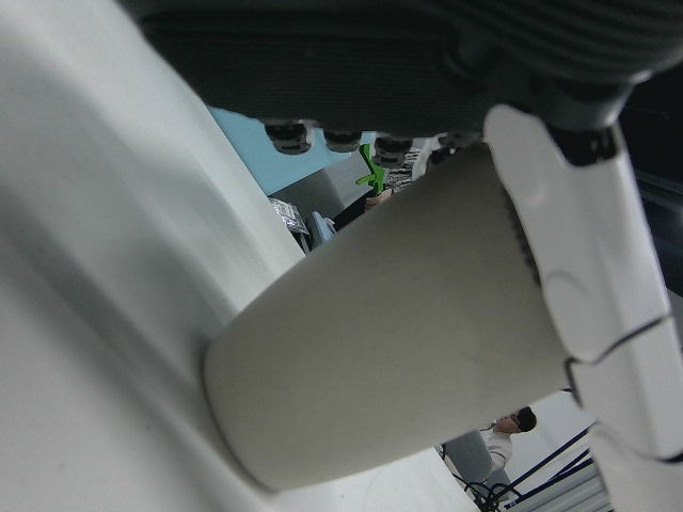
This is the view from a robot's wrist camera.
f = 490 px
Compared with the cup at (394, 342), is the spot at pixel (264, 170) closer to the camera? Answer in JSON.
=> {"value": false}
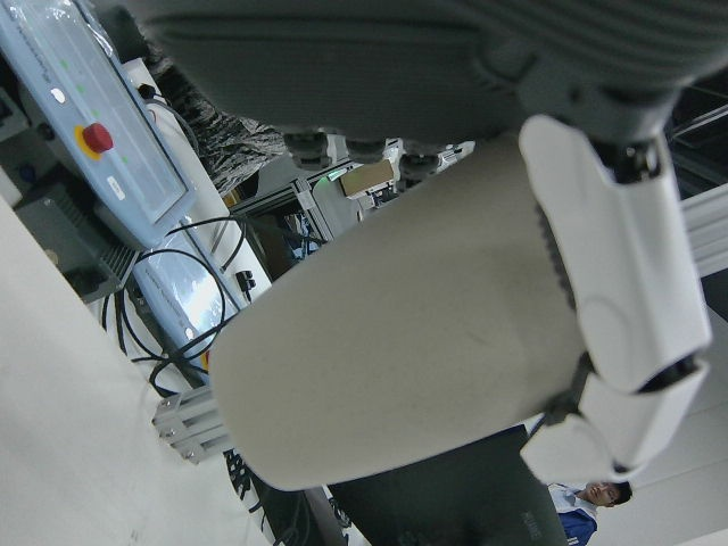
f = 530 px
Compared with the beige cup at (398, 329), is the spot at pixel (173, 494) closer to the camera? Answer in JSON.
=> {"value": false}
